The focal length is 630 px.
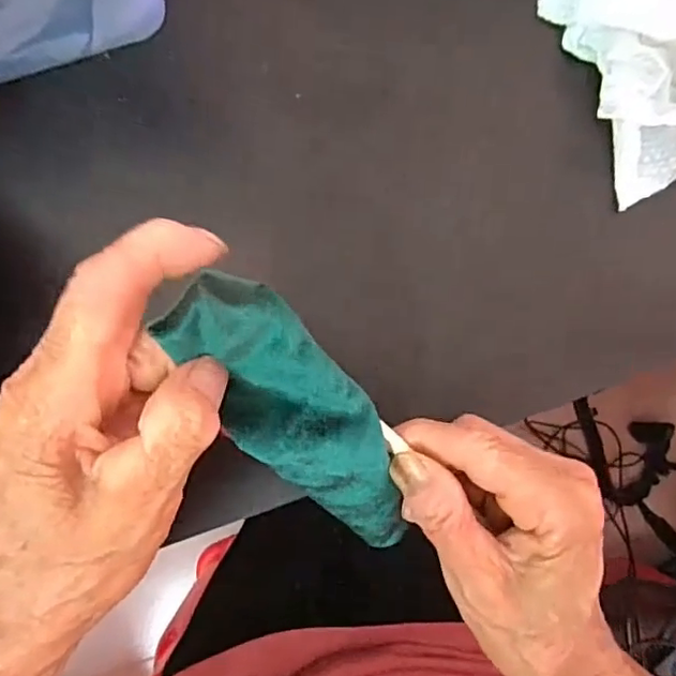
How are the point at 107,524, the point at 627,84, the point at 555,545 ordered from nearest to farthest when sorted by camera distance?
the point at 107,524 → the point at 555,545 → the point at 627,84

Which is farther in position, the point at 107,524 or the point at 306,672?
the point at 306,672

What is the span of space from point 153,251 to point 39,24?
146 mm

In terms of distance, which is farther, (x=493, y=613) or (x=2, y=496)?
(x=493, y=613)

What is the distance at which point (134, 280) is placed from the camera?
195 millimetres

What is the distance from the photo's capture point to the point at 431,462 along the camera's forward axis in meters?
0.228

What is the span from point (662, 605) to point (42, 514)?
668 millimetres

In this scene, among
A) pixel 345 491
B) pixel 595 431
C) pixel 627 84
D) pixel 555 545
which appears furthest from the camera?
pixel 595 431

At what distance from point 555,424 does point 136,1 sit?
0.895 meters

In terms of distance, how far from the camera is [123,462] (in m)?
0.185

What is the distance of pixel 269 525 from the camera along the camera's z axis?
1.686ft

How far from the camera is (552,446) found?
3.249 feet

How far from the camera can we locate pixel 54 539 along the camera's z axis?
181mm

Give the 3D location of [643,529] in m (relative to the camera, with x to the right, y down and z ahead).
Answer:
(0.474, 0.299, 0.908)

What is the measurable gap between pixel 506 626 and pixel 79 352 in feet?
0.555

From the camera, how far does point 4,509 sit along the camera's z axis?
0.182 m

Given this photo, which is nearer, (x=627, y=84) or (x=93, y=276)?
(x=93, y=276)

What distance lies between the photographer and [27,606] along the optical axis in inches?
7.21

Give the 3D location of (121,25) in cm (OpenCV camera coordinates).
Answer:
(-9.2, -13.5, 29.5)

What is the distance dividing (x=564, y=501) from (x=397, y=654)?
218 mm

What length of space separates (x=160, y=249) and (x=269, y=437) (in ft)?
0.231

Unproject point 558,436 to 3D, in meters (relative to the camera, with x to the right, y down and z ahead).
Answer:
(0.365, 0.165, 0.988)

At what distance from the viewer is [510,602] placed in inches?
8.47
